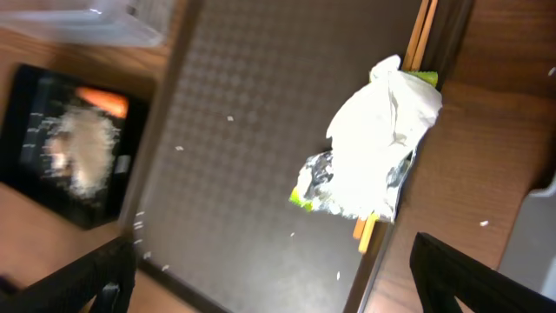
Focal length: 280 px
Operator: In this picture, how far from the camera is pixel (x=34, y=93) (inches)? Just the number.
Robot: 18.1
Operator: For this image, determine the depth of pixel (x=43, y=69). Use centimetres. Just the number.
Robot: 42.6
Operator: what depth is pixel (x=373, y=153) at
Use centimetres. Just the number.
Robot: 23.0
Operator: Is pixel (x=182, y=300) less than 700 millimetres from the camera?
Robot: Yes
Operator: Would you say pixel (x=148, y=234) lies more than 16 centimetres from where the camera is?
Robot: Yes
